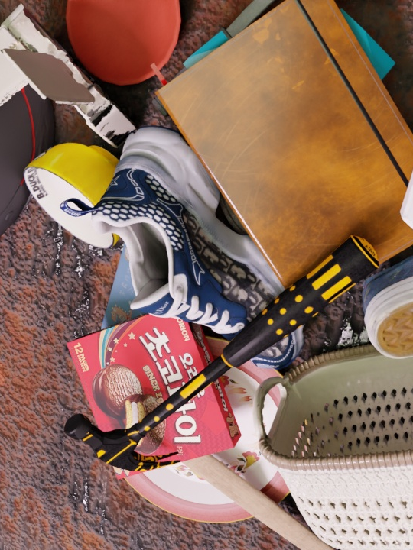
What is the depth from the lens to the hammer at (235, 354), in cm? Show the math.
Opposite edges: (92, 451), (378, 267)
Real size across the view: about 30.6 cm
Size in the image = sqrt((378 - 92)^2 + (451 - 267)^2) = 340 px
Focal length: about 700 px
Distance = focal length * real size / size in the image = 700 * 30.6 / 340 = 63.0 cm
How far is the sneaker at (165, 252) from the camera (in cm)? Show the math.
Opposite edges: (126, 137), (288, 366)
Real size across the view: about 25.9 cm
Size in the image = sqrt((288 - 126)^2 + (366 - 137)^2) = 281 px
Distance = focal length * real size / size in the image = 700 * 25.9 / 281 = 64.5 cm
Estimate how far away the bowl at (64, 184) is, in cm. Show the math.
Opposite edges: (94, 145), (94, 246)
Real size across the view: about 10.4 cm
Size in the image = 246 - 145 = 101 px
Distance = focal length * real size / size in the image = 700 * 10.4 / 101 = 72.1 cm
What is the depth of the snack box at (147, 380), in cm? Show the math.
Opposite edges: (132, 319), (183, 462)
Real size across the view: about 15.6 cm
Size in the image = sqrt((183 - 132)^2 + (462 - 319)^2) = 152 px
Distance = focal length * real size / size in the image = 700 * 15.6 / 152 = 71.8 cm
